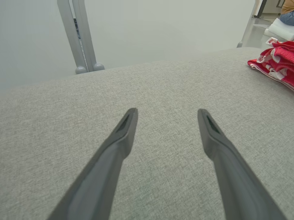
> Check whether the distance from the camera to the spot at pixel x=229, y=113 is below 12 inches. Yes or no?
yes
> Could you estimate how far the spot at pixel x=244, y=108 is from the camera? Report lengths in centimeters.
21.4
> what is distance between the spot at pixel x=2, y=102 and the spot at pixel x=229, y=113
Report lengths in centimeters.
33.5
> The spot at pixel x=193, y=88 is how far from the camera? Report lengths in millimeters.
251
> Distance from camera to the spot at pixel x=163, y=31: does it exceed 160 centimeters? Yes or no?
no
